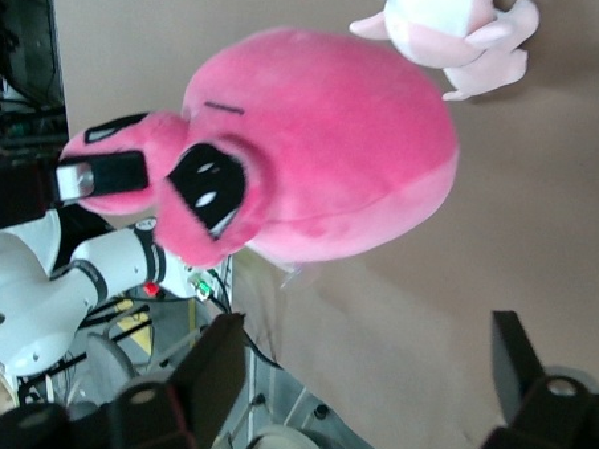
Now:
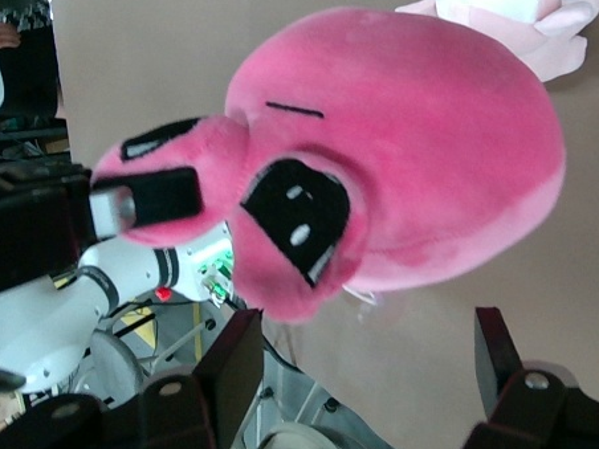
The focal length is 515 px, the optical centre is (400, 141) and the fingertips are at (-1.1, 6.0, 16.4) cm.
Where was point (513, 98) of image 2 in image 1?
[402, 105]
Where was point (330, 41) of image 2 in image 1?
[260, 55]
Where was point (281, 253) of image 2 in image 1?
[191, 212]
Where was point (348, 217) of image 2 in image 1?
[245, 188]
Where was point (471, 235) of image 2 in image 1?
[359, 212]
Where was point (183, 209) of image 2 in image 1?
[132, 184]
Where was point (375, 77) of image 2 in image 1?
[285, 84]
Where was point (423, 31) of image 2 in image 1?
[334, 49]
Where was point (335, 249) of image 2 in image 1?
[236, 213]
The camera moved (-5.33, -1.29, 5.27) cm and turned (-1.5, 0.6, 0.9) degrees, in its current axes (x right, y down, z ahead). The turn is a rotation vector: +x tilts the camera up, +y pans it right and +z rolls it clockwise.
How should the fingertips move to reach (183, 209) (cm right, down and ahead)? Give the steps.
In image 1: (132, 184)
Lens distortion: small
Without the rotation = (132, 184) rotated by (1.5, -0.6, -0.9) degrees = (126, 175)
Disparity in x = 126 - 183 = -57 px
Pixels from centre = 126 - 400 = -274 px
Depth = (focal length * move right - pixels from centre * move ahead) / disparity = (515 * (-5.33) - (-274) * 5.27) / (-57) = (-2744.95 - (-1443.98)) / (-57) = -1300.97 / (-57) = 22.8 cm
Right of the camera = (x - centre x) * depth / focal length = (183 - 400) * 22.8 / 515 = -9.6 cm
Down from the camera = (y - centre y) * depth / focal length = (209 - 141) * 22.8 / 515 = 3.0 cm
From the fingertips = (right, down, depth) - fingertips = (-9.6, 3.0, 22.8) - (-1.1, 6.0, 16.4) = (-8.5, -3.0, 6.4) cm
Between the fingers? no
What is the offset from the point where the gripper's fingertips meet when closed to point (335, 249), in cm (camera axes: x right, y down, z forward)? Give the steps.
In image 1: (236, 213)
Lens distortion: small
Without the rotation = (236, 213) rotated by (1.5, -0.6, -0.9) degrees = (232, 202)
Disparity in x = 232 - 335 = -103 px
Pixels from centre = 232 - 400 = -168 px
Depth = (focal length * move right - pixels from centre * move ahead) / disparity = (515 * (-5.33) - (-168) * 5.27) / (-103) = (-2744.95 - (-885.36)) / (-103) = -1859.59 / (-103) = 18.1 cm
Right of the camera = (x - centre x) * depth / focal length = (335 - 400) * 18.1 / 515 = -2.3 cm
Down from the camera = (y - centre y) * depth / focal length = (249 - 141) * 18.1 / 515 = 3.8 cm
From the fingertips = (right, down, depth) - fingertips = (-2.3, 3.8, 18.1) - (-1.1, 6.0, 16.4) = (-1.2, -2.2, 1.7) cm
Between the fingers? no
